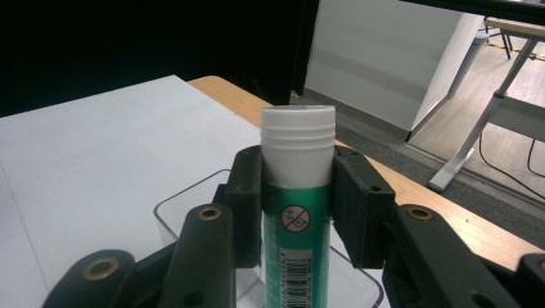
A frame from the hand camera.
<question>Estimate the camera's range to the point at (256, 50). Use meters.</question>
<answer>1.299 meters.</answer>
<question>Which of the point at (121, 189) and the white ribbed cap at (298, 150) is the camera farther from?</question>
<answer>The point at (121, 189).</answer>
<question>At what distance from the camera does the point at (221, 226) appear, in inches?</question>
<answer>2.6 inches.</answer>
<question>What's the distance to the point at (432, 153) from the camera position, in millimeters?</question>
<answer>1570 millimeters.</answer>
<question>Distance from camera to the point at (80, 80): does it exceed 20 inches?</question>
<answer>Yep.</answer>
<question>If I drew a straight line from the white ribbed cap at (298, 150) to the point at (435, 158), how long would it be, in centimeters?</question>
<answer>170.4 centimeters.</answer>
